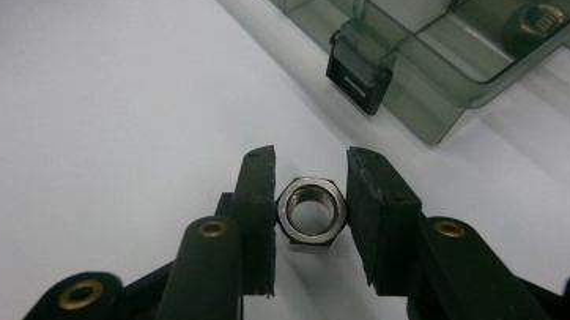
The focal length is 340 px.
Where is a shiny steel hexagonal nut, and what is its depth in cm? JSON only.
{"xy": [309, 189], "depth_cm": 9.6}
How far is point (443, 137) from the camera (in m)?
0.124
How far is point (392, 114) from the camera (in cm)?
14.0
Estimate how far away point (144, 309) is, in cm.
6.1
